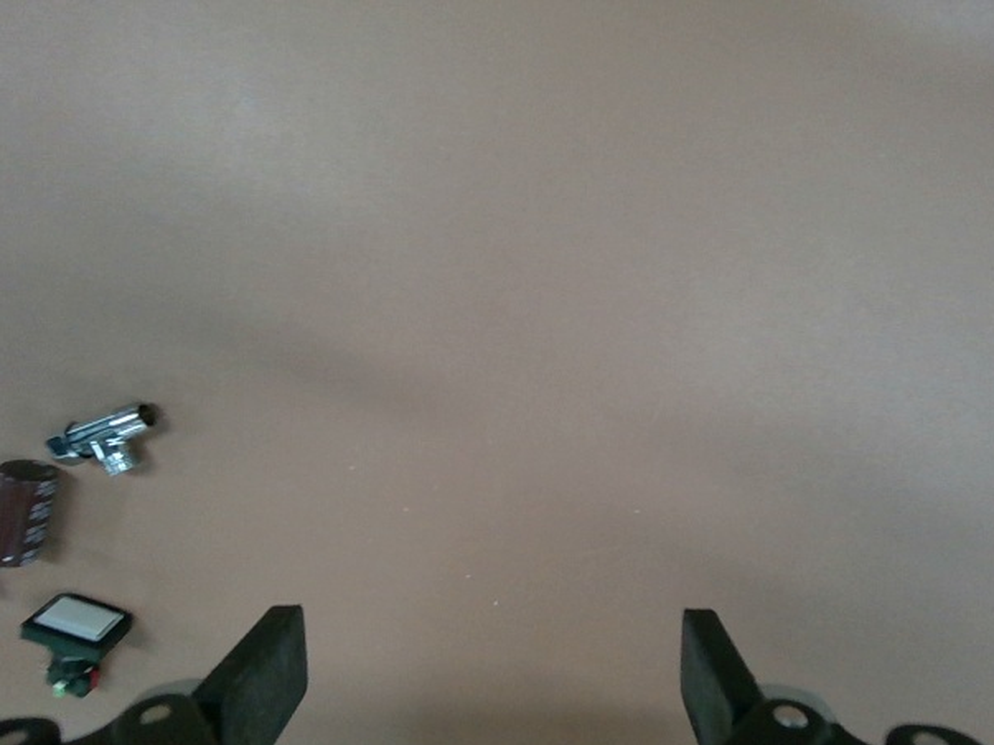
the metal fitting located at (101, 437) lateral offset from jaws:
9.7 in left.
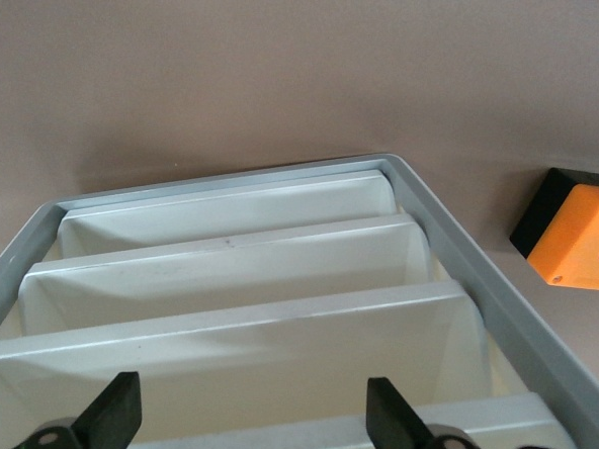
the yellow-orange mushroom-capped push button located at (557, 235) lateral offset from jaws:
9.2 in right.
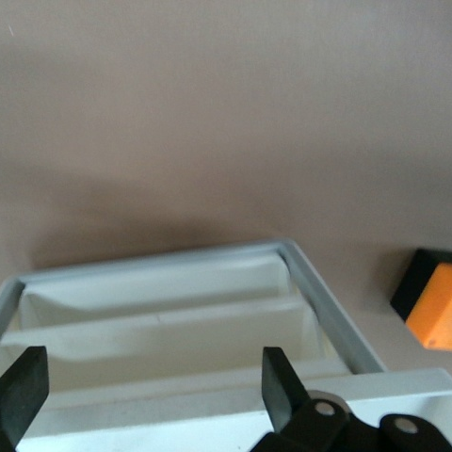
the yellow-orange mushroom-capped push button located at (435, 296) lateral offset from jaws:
10.0 in right.
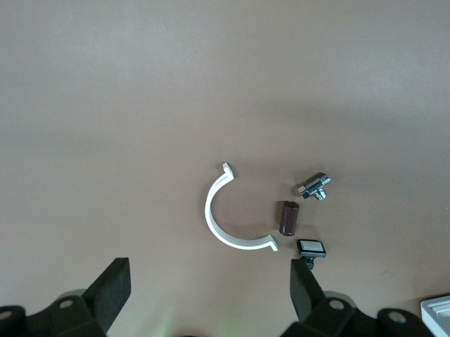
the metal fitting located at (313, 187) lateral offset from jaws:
6.5 in right.
